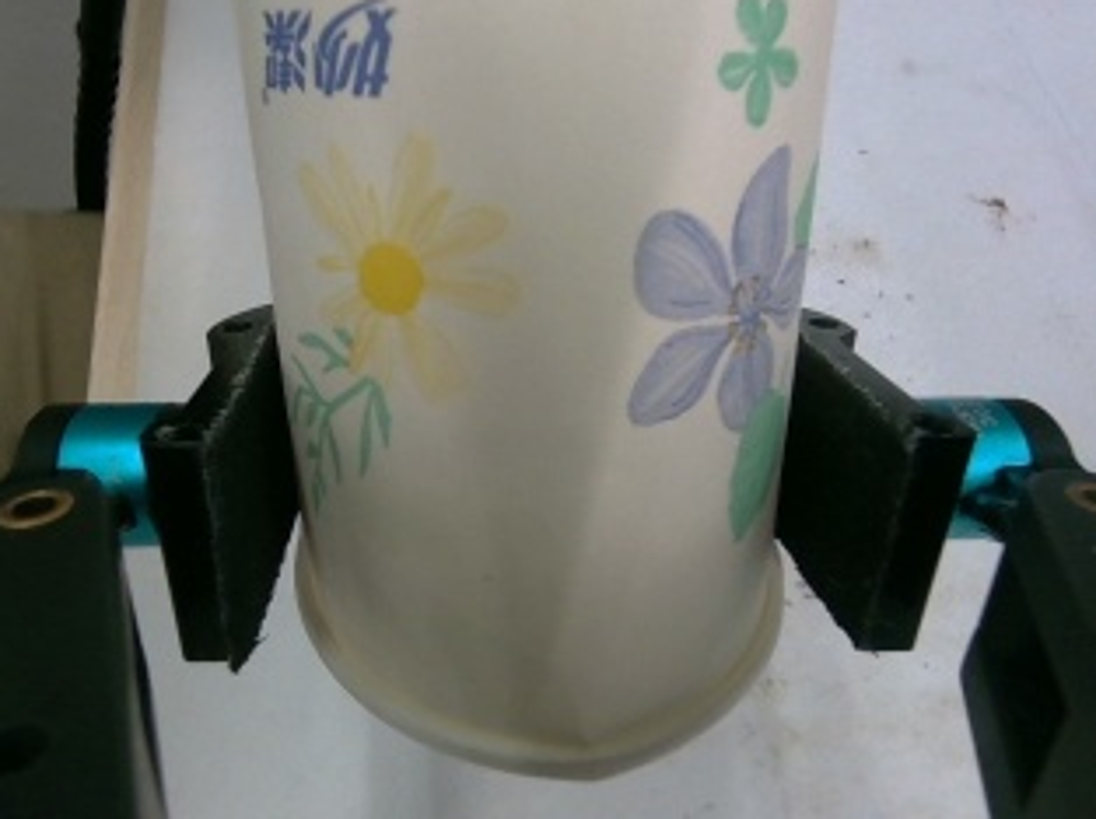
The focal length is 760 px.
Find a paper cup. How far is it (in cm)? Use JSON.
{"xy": [533, 330], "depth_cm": 7.1}
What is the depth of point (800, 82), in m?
0.071
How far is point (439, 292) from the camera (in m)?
0.071
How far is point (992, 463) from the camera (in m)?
0.077
